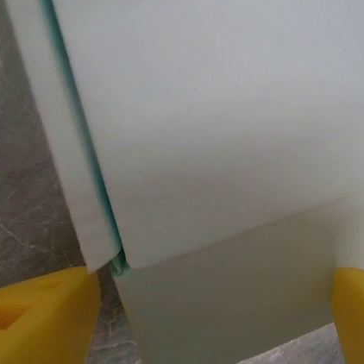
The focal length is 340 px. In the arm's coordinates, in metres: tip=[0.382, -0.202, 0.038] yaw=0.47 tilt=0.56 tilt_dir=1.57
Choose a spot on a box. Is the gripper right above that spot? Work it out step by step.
Box: pixel (266, 105)
Where the gripper would land: (215, 283)
Error right in the image ≈ 0.009 m
Error up in the image ≈ 0.046 m
Image right, in the arm's axes = (cos(yaw), sin(yaw)) = (cos(0.47), sin(0.47)) = (0.892, 0.453)
Image up, in the arm's axes = (-sin(yaw), cos(yaw)) = (-0.453, 0.892)
Move = error right × image right + error up × image up = 0.009 × (0.892, 0.453) + 0.046 × (-0.453, 0.892) = (-0.013, 0.045) m
Goal = tip + move = (0.382, -0.202) + (-0.013, 0.045) = (0.369, -0.157) m
Length of the move = √((-0.013)² + 0.045²) = 0.047 m
Lined up (within 0.02 m)? 0.047 ≥ 0.02, so no
